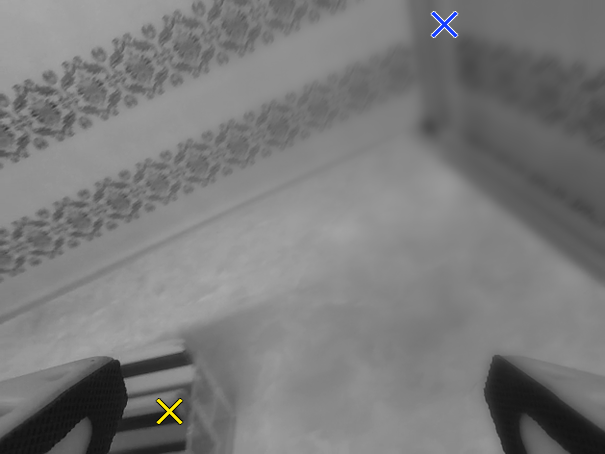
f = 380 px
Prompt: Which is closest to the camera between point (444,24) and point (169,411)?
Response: Point (169,411)

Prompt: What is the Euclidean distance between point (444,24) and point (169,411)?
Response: 49.3 centimetres

